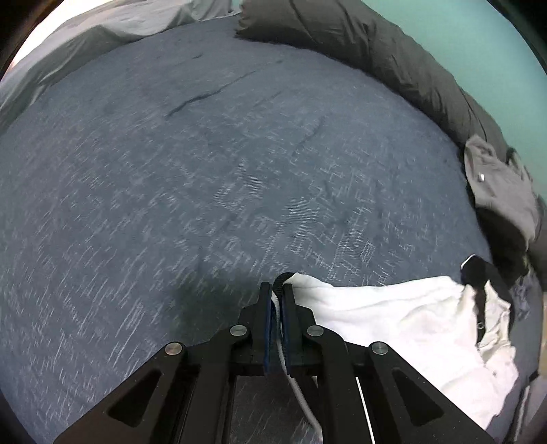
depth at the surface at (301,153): 0.23 meters
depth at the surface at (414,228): 0.21 meters
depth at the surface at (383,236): 0.19 meters
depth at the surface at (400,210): 0.22 meters
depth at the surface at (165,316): 0.14 meters
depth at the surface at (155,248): 0.16 meters
